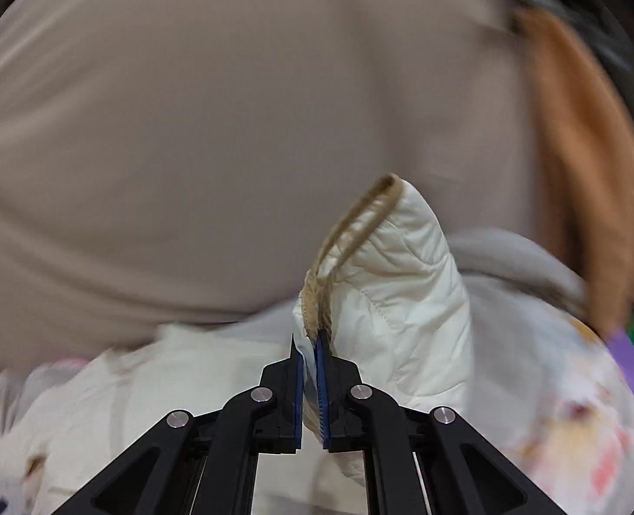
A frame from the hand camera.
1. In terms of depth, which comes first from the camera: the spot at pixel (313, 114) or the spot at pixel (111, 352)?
The spot at pixel (313, 114)
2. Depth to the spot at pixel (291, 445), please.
Approx. 0.063 m
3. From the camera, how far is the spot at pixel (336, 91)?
Approx. 0.302 m
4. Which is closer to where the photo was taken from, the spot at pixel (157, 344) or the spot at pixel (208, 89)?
The spot at pixel (208, 89)
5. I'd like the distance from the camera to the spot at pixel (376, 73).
Approx. 0.291 m
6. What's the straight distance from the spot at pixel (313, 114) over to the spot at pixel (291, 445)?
Approx. 0.345 m
